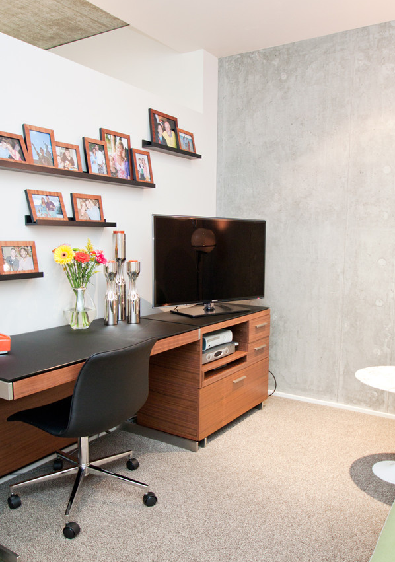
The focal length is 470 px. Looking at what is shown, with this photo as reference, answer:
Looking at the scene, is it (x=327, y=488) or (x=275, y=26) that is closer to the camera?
(x=327, y=488)

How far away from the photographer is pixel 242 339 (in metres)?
3.25

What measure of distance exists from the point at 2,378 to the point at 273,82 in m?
3.01

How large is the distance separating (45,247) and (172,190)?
4.04ft

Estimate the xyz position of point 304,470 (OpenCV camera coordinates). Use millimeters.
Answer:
(591, 1044, 2539)

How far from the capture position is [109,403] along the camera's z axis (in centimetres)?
201

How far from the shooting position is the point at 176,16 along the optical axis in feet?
10.3

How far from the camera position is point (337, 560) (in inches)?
71.5

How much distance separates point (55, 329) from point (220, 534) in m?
1.34

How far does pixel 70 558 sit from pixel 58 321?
4.10 ft

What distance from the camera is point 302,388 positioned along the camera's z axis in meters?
3.67

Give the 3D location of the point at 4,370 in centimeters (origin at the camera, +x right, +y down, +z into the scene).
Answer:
(-73, 34, 179)

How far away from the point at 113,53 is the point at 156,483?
3345mm

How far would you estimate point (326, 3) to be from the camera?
295 centimetres

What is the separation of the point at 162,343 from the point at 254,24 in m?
2.30

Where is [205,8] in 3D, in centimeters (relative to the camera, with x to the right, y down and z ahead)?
(5, -171, 303)

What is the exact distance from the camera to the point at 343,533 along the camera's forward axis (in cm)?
198

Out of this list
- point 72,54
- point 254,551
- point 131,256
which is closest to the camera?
point 254,551

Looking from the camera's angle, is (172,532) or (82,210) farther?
(82,210)

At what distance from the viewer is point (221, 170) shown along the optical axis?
3.98 metres

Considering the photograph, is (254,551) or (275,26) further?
(275,26)

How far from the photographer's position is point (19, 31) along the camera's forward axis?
4.04 metres

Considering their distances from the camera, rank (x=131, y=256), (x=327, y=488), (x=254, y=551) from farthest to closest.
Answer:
(x=131, y=256) → (x=327, y=488) → (x=254, y=551)
